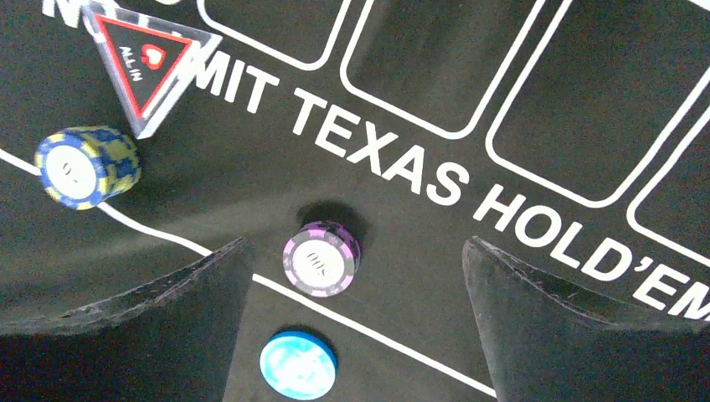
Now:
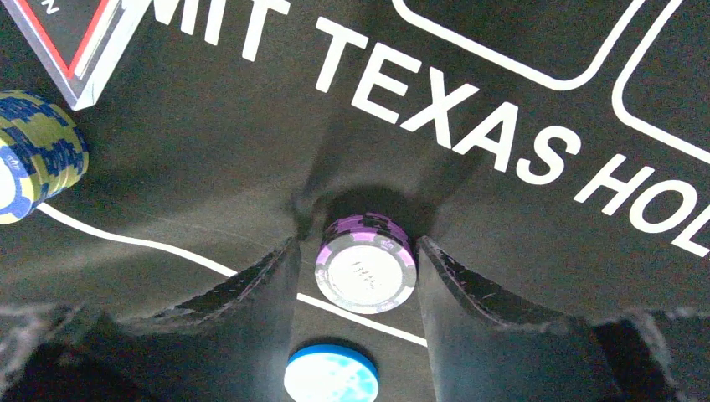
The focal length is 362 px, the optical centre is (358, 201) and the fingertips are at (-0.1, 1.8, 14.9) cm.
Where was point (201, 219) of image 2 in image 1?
[211, 220]
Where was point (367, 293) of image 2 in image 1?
[320, 279]
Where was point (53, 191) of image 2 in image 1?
[116, 190]
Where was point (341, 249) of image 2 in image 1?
[301, 242]
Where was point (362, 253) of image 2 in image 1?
[316, 245]
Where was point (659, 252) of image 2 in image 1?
[544, 262]
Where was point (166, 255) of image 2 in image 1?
[181, 247]
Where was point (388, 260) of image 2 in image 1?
[334, 252]
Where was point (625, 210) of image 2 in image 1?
[511, 228]
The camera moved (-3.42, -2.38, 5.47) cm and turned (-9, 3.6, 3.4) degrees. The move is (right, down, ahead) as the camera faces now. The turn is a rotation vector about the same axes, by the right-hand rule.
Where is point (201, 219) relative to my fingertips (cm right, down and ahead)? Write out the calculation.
In image 1: (211, 220)
Lens distortion: small
Corrected for the turn = (211, 220) rotated by (9, -3.6, -3.4) degrees = (183, 172)
Shift in y = 172 - 219 = -47 px
Pixels from centre = 172 - 201 = -29 px
Depth = (focal length * move down - pixels from centre * move ahead) / shift = (362 * (-2.38) - (-29) * 5.47) / (-47) = (-861.56 - (-158.63)) / (-47) = -702.93 / (-47) = 15.0 cm
Right of the camera = (x - centre x) * depth / focal length = (201 - 358) * 15.0 / 362 = -6.5 cm
Down from the camera = (y - centre y) * depth / focal length = (219 - 201) * 15.0 / 362 = 0.7 cm
Offset = (right, down, depth) - fingertips = (-6.5, 0.7, 15.0) - (-0.1, 1.8, 14.9) = (-6.4, -1.1, 0.1) cm
Between the fingers? no
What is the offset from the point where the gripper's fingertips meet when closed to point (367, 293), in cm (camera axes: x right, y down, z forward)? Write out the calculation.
In image 1: (320, 279)
Lens distortion: small
Corrected for the turn = (320, 279) rotated by (9, -3.6, -3.4) degrees = (301, 224)
Shift in y = 224 - 293 = -69 px
Pixels from centre = 224 - 201 = 23 px
Depth = (focal length * move down - pixels from centre * move ahead) / shift = (362 * (-2.38) - 23 * 5.47) / (-69) = (-861.56 - 125.81) / (-69) = -987.37 / (-69) = 14.3 cm
Right of the camera = (x - centre x) * depth / focal length = (367 - 358) * 14.3 / 362 = 0.4 cm
Down from the camera = (y - centre y) * depth / focal length = (293 - 201) * 14.3 / 362 = 3.6 cm
Offset = (right, down, depth) - fingertips = (0.4, 3.6, 14.3) - (-0.1, 1.8, 14.9) = (0.5, 1.8, -0.6) cm
Between the fingers? yes
